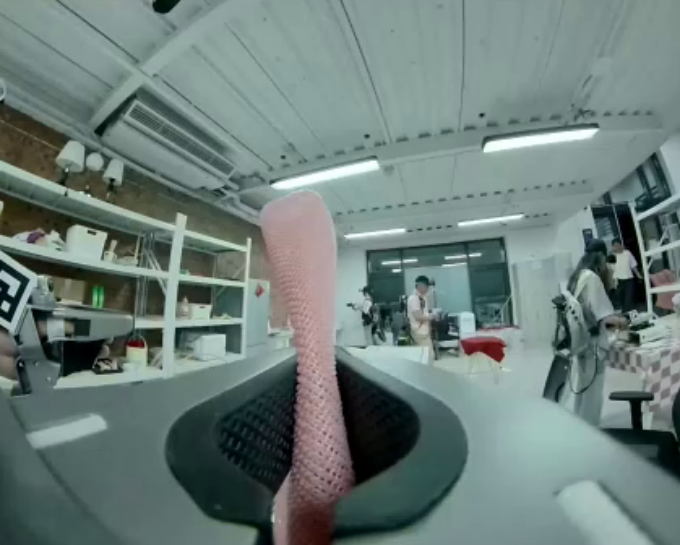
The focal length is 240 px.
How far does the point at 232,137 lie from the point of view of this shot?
217.6 cm, roughly.
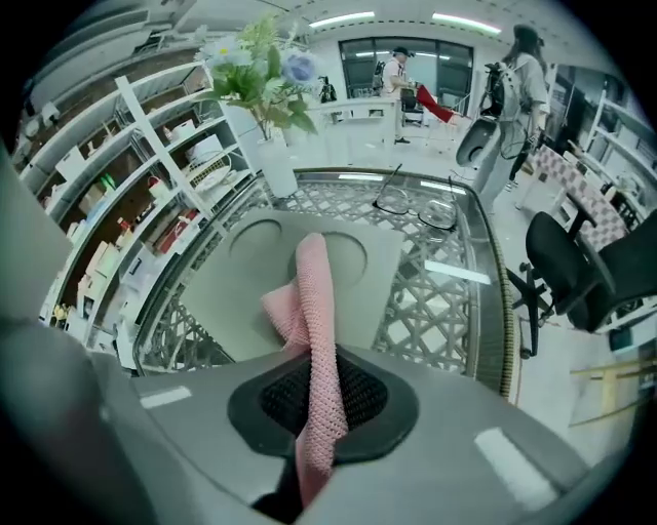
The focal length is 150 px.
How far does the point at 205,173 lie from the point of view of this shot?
161.4 cm, roughly.
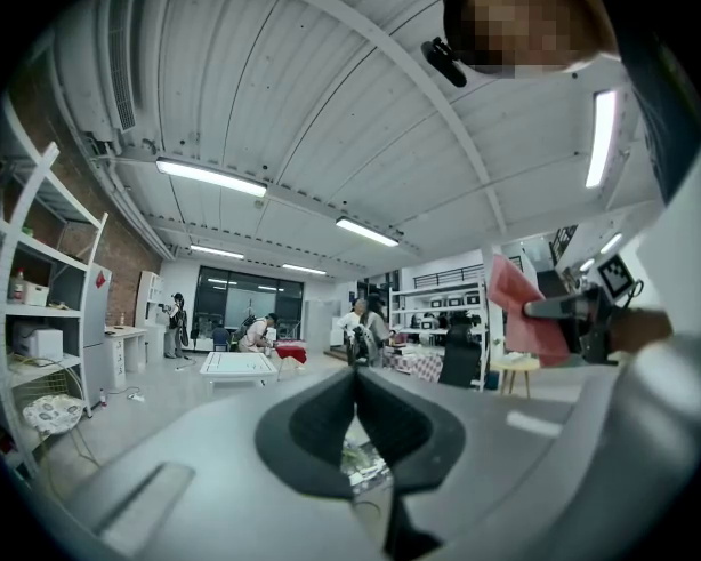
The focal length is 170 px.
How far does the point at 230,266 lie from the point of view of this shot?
441.2 cm, roughly.
